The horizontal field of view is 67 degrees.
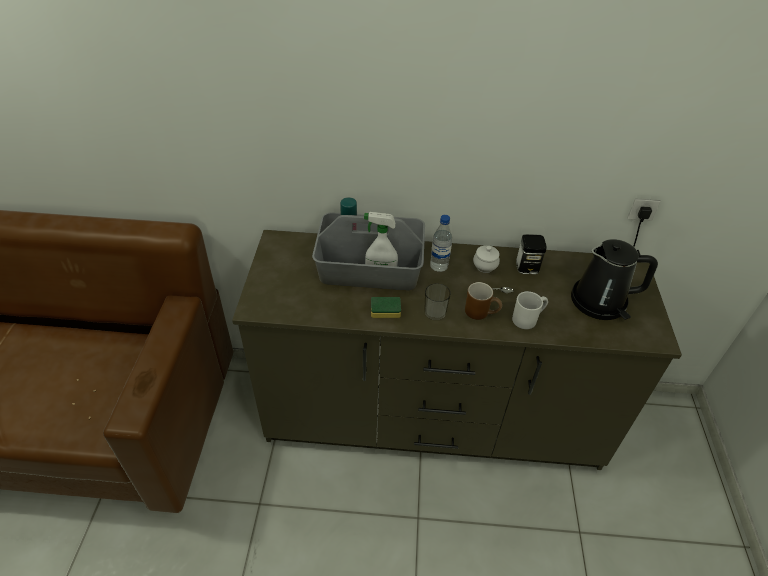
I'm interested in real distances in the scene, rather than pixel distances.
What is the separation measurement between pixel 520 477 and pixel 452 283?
3.010ft

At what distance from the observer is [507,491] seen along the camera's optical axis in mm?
2311

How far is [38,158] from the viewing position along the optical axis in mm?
2024

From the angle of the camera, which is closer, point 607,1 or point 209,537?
point 607,1

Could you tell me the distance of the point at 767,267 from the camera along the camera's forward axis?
2.116 meters

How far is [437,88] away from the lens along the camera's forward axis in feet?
5.679

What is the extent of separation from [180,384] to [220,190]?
695mm

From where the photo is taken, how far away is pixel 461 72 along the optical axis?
1691 mm

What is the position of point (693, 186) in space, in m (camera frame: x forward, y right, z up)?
(1.900, 1.006, 0.330)

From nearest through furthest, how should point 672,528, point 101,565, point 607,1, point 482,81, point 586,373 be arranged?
1. point 607,1
2. point 482,81
3. point 586,373
4. point 101,565
5. point 672,528

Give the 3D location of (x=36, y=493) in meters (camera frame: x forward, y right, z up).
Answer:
(2.254, -1.339, -0.792)

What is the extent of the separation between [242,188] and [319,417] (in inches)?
35.32

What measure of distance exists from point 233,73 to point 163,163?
17.68 inches

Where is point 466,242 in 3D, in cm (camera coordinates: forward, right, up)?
(214.3, 30.2, 16.7)

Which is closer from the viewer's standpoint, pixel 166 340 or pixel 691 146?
pixel 691 146

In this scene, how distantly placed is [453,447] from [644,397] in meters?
0.706

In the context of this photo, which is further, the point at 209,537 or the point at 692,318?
the point at 692,318

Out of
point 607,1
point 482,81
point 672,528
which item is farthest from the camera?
point 672,528

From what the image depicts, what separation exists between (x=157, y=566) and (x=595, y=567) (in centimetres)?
157.1

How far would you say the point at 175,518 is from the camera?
220.0 cm

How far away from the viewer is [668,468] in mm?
2400

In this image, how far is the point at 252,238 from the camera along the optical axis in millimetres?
2211

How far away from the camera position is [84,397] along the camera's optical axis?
6.860 ft
